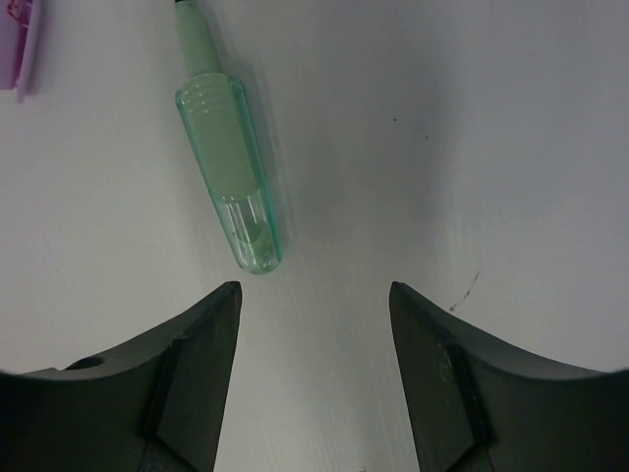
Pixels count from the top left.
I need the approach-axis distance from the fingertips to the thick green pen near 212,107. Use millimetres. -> 55 millimetres
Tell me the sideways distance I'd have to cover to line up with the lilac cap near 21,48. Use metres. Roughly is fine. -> 0.11 metres to the left
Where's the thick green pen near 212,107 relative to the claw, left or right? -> left
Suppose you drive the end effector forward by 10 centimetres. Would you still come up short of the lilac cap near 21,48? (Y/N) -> N
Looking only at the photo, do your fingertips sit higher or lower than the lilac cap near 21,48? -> lower
